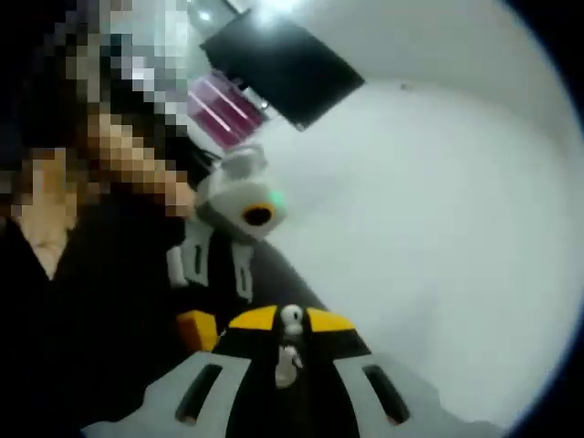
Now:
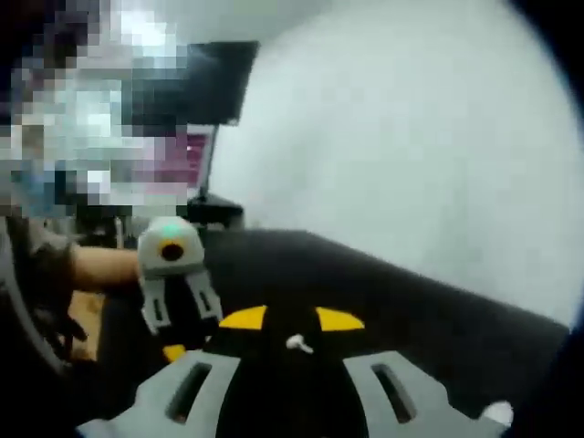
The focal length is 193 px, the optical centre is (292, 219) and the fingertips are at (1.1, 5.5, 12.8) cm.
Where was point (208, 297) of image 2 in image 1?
[245, 277]
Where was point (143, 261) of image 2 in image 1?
[216, 202]
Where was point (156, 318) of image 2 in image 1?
[194, 268]
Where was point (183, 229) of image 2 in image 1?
[285, 202]
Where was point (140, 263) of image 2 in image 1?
[204, 199]
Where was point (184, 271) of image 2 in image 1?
[237, 236]
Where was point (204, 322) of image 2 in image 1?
[239, 300]
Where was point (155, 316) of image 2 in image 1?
[193, 265]
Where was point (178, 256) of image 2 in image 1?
[257, 223]
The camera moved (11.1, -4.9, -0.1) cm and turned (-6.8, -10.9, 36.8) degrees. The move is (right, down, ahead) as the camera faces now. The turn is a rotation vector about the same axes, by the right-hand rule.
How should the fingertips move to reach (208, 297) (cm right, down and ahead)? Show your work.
In image 1: (245, 277)
Lens distortion: too large to triangulate
Depth by eye ≈ 18.8 cm
Right of the camera ≈ -9.3 cm
Down from the camera ≈ 8.7 cm
From the fingertips = (right, down, depth) - fingertips = (-9.3, 8.7, 18.8) - (1.1, 5.5, 12.8) = (-10.4, 3.2, 6.0) cm
Would the fingertips close on that exact spot? no
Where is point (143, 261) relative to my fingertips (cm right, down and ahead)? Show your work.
In image 1: (216, 202)
Lens distortion: too large to triangulate
Depth by eye ≈ 14.7 cm
Right of the camera ≈ -14.8 cm
Down from the camera ≈ 4.2 cm
From the fingertips = (right, down, depth) - fingertips = (-14.8, 4.2, 14.7) - (1.1, 5.5, 12.8) = (-15.9, -1.3, 1.9) cm
Would the fingertips close on that exact spot? no
